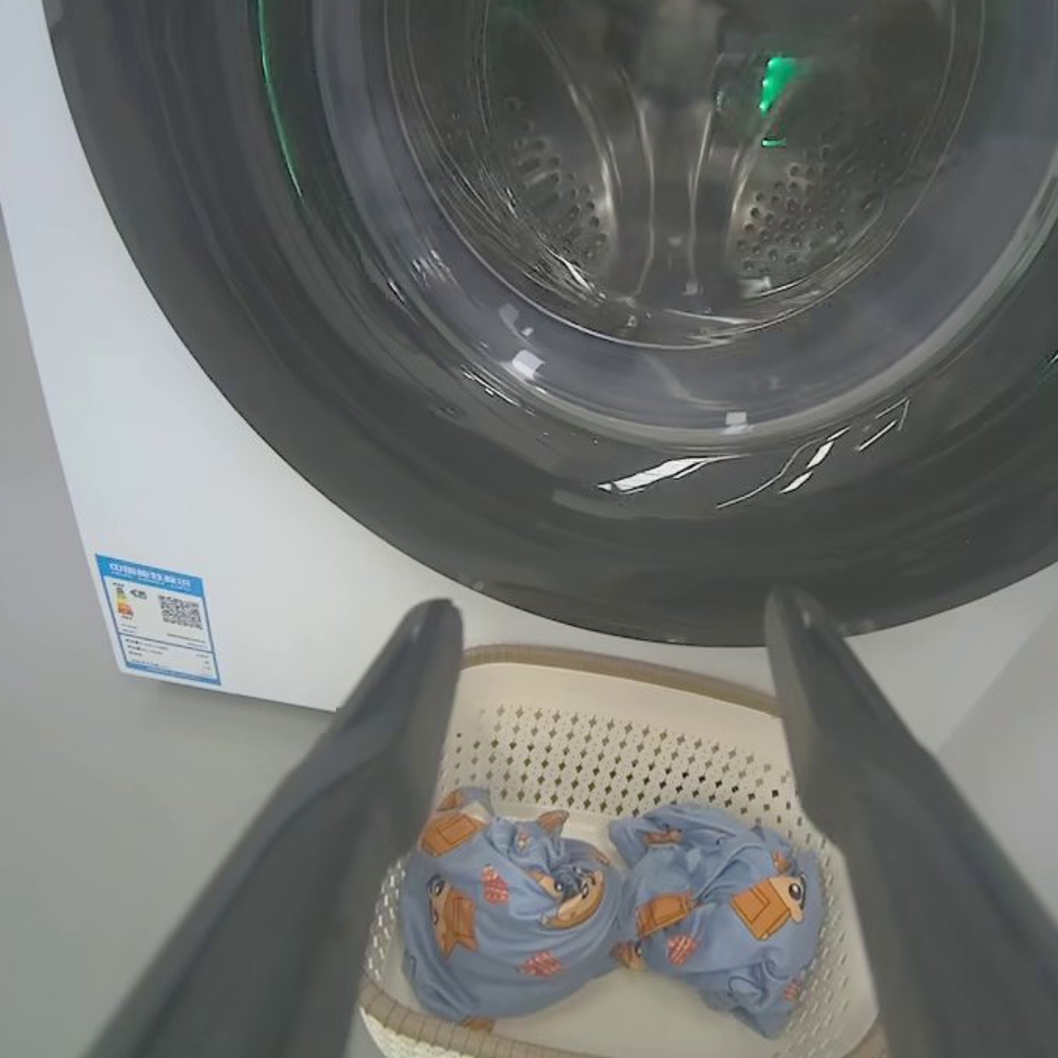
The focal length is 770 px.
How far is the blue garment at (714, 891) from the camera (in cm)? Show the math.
Real span ~ 9.5 cm
Edges: (671, 976), (748, 827)
Apparent span = sqrt((748 - 671)**2 + (976 - 827)**2) = 168 px
Depth = focal length * real span / apparent span = 770 * 9.5 / 168 = 43.5 cm
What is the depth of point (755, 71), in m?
0.34
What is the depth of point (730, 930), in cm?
43.0
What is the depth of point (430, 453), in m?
0.38
